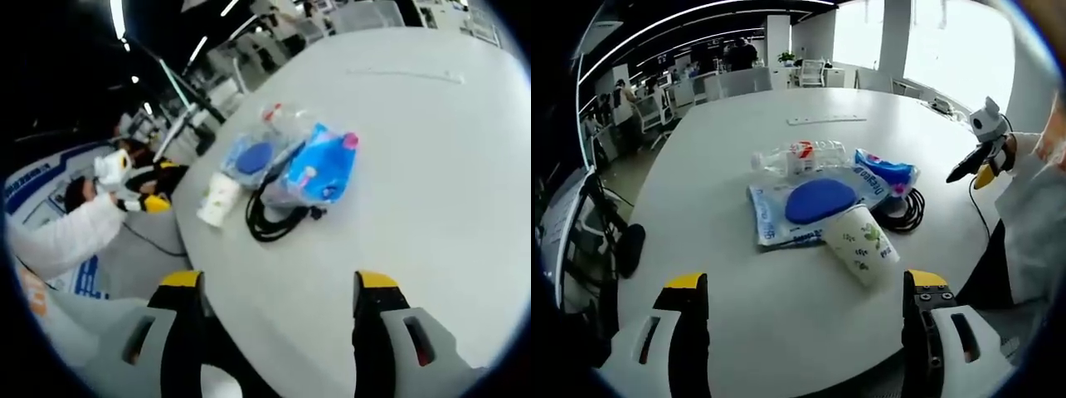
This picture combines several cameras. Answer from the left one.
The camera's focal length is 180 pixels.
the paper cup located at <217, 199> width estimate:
4.8 centimetres
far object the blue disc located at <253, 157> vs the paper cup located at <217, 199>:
the blue disc
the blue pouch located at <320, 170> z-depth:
20.8 centimetres
